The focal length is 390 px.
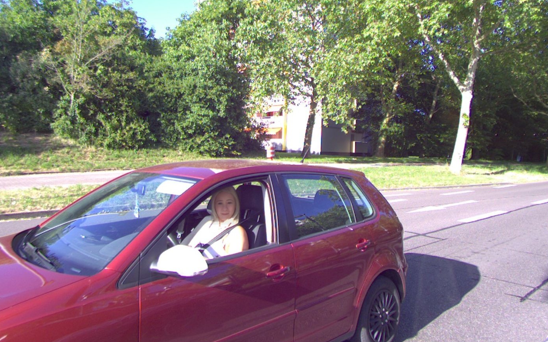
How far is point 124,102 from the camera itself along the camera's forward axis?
19639mm

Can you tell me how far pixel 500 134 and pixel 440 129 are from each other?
15.8 meters

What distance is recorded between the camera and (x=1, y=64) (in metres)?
19.2

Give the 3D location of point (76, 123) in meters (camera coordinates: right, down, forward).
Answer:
(-9.76, -2.24, 18.32)

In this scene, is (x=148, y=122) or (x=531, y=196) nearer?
(x=531, y=196)

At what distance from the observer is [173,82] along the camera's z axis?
21972 mm

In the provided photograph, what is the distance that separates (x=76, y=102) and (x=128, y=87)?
3.24 m

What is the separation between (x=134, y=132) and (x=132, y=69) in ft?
15.7

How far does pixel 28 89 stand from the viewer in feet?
59.7

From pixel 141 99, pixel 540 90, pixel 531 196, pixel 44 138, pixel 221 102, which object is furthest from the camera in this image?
pixel 540 90

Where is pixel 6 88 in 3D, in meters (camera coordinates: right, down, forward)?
(-13.09, -3.84, 17.76)

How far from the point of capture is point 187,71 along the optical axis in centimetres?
2262

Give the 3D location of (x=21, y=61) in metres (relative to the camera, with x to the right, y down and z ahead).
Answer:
(-13.53, -5.64, 19.48)

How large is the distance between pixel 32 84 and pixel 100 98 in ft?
10.7

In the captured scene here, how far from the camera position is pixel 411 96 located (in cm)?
4229

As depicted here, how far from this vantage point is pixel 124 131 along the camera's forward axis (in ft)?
64.0

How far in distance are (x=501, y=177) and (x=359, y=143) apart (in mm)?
28652

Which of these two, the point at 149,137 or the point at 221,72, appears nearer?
the point at 149,137

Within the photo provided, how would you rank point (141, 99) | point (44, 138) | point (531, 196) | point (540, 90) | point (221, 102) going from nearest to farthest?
point (531, 196), point (44, 138), point (141, 99), point (221, 102), point (540, 90)

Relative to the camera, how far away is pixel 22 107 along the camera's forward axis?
1798 cm

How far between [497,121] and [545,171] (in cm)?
2428

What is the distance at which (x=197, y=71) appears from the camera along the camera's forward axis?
887 inches

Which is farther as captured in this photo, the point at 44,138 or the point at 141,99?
the point at 141,99
